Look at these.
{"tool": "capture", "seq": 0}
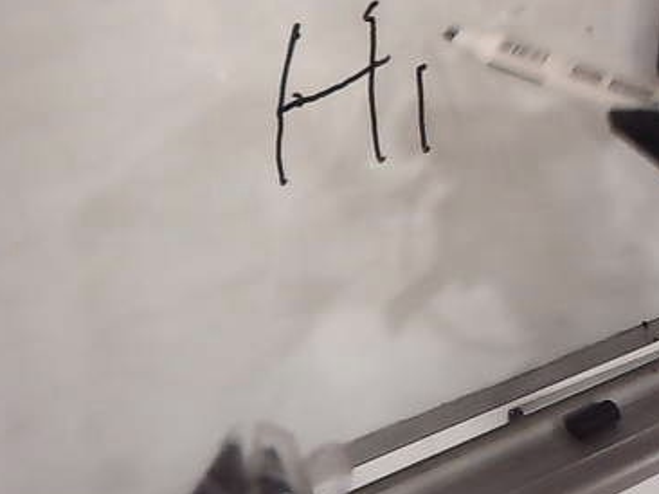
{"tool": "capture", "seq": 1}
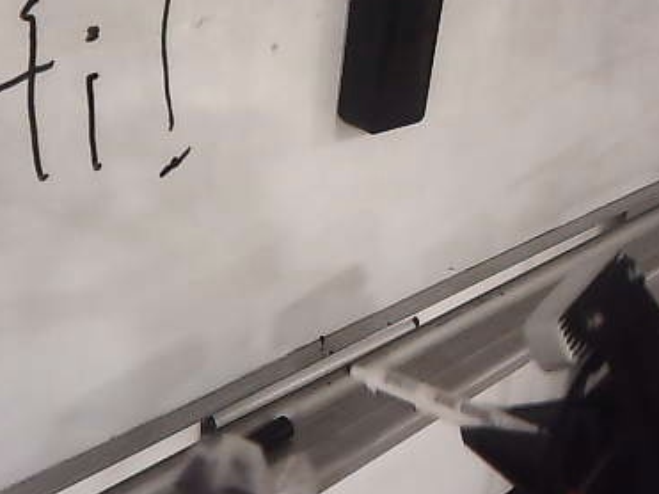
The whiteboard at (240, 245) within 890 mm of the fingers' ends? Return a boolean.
True
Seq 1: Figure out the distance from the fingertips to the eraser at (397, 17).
Distance is 361 mm.
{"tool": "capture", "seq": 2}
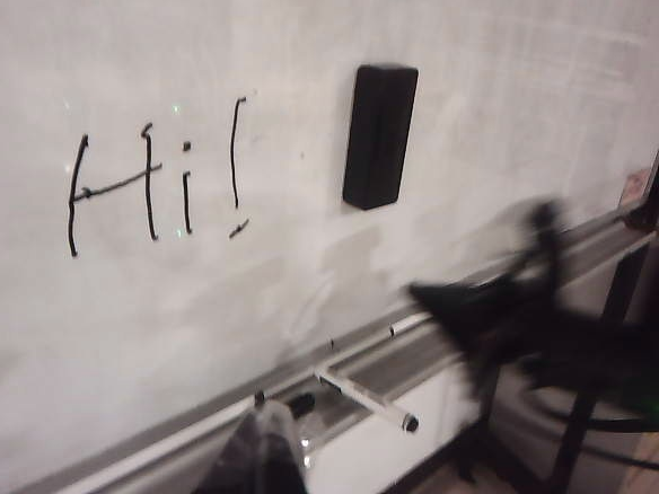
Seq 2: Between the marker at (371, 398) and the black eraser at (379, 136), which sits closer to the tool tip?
The black eraser is the closer one.
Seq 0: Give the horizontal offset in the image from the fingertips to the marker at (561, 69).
My estimate is 104 mm to the right.
